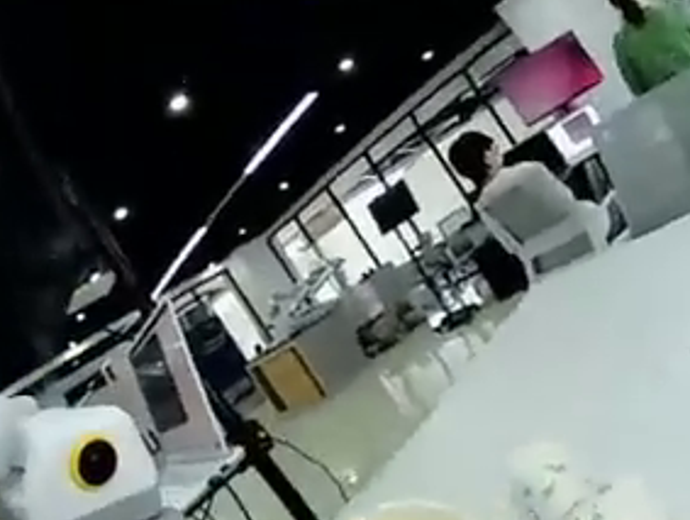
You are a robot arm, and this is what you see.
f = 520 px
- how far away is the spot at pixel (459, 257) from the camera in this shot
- 5.17 meters
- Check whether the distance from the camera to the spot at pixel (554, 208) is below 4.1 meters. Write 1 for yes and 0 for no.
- 1
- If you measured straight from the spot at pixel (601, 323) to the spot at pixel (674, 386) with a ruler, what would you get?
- 0.31 meters
